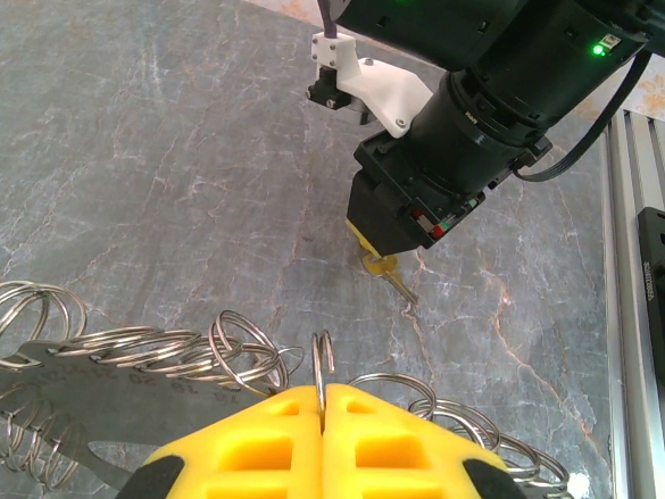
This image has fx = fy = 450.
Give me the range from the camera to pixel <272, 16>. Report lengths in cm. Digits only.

59.0

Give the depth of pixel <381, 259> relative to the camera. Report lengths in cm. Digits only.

31.1

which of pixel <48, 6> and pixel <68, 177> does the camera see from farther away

pixel <48, 6>

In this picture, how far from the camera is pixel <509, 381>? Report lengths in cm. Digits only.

29.3

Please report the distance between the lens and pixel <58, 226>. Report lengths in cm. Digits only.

30.6

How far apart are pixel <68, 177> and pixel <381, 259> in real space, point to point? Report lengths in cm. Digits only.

24.8

